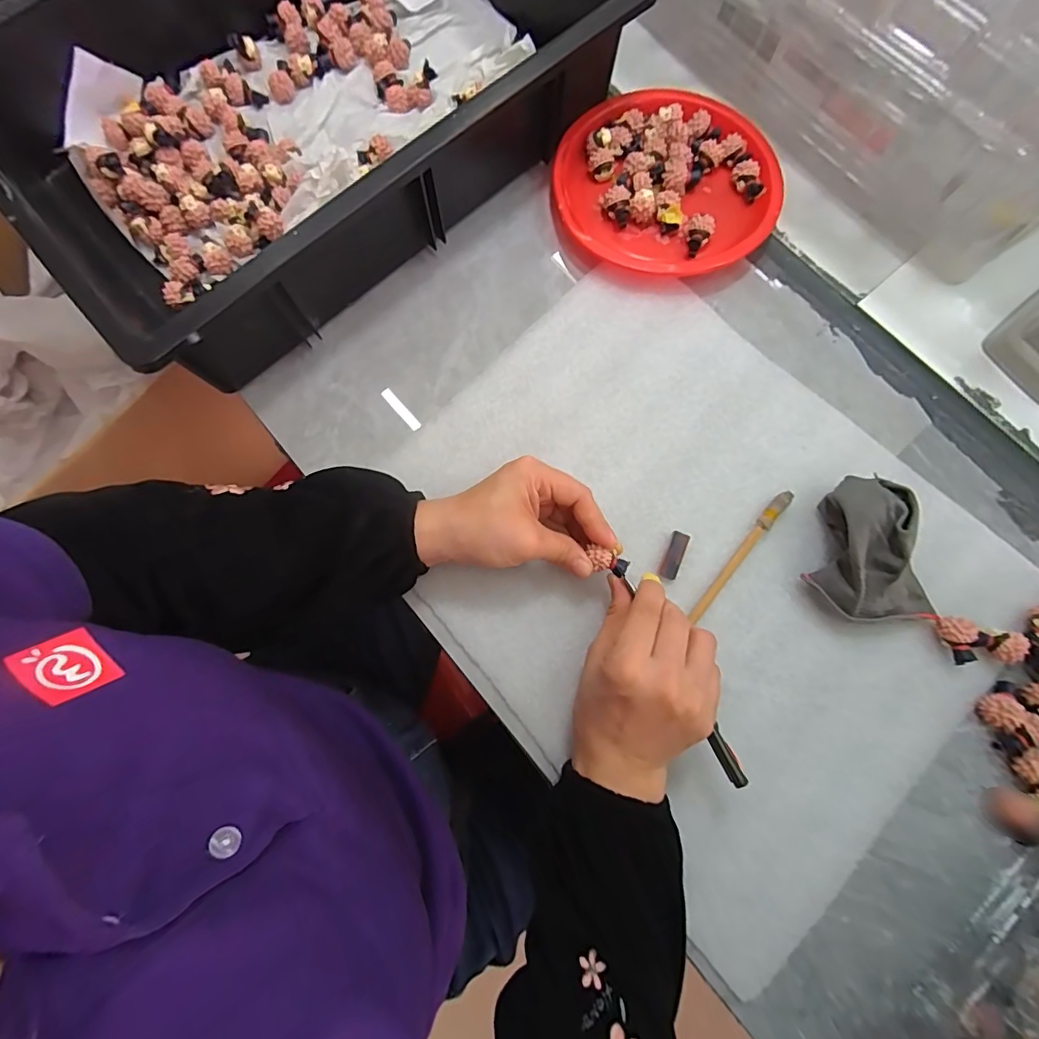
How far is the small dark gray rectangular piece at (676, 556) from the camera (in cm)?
35.0
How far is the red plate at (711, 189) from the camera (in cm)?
41.4
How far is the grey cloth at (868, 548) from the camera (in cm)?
32.9
